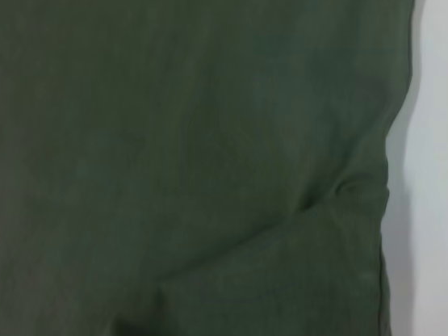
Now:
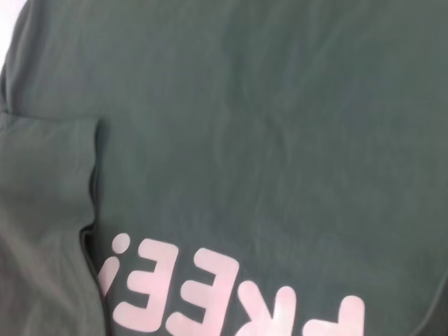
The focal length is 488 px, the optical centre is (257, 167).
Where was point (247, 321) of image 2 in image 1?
out of view
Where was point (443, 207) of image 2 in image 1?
[72, 105]
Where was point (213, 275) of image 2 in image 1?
out of view
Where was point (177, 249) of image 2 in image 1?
out of view
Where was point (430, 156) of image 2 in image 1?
[67, 51]
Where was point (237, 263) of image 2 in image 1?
out of view
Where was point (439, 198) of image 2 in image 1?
[70, 95]
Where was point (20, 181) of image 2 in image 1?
out of view
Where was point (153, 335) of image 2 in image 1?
out of view
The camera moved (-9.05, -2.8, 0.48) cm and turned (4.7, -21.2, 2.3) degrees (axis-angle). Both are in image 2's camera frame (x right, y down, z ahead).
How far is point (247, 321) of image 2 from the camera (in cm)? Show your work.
Match in image 1: out of view, so can't triangulate
Estimated depth ≈ 26.8 cm
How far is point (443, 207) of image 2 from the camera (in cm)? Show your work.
Match in image 1: (72, 105)
Lens distortion: small
Without the rotation = (72, 105) rotated by (-4.7, 21.2, -2.3) degrees = (260, 152)
Shift in x = 260 - 443 = -183 px
Pixels from centre = 260 - 257 = 3 px
Depth = (focal length · move right - pixels from centre · move ahead) / shift = (488 · (-9.05) - 3 · 0.48) / (-183) = (-4416.4 - 1.44) / (-183) = -4417.84 / (-183) = 24.1 cm
